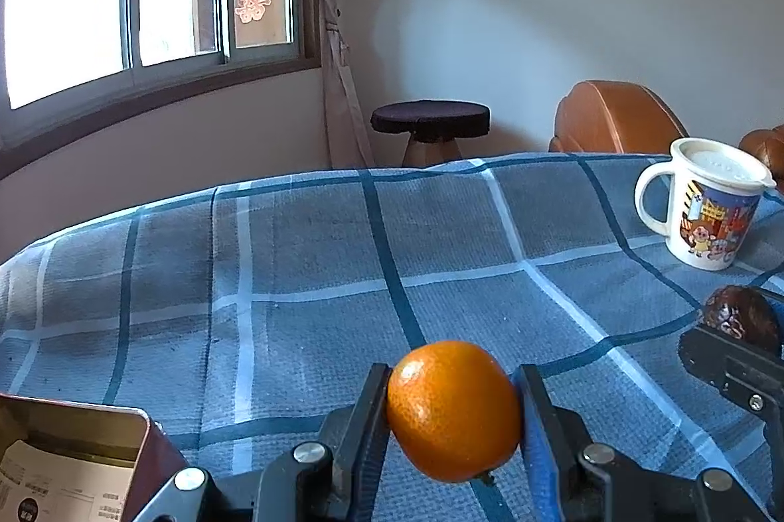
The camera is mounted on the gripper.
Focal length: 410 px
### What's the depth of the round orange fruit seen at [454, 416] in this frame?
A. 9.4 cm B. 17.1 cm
A

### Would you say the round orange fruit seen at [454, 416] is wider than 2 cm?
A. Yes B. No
A

